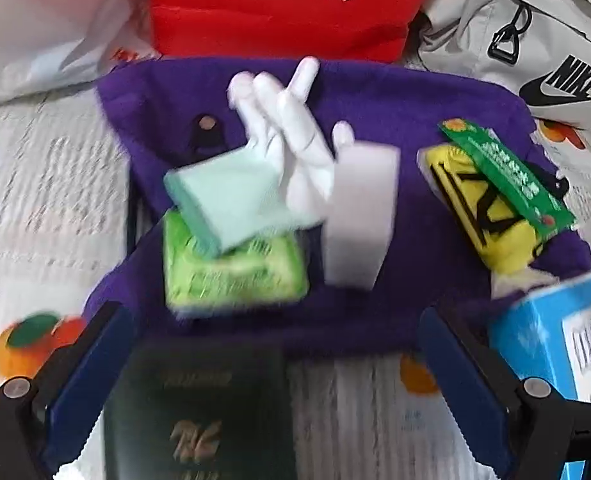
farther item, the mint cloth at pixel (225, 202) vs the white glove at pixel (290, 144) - the white glove
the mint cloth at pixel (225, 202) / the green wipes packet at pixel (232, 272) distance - 38 millimeters
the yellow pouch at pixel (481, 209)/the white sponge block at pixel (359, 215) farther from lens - the yellow pouch
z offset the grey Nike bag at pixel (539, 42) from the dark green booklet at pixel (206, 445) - 158 millimeters
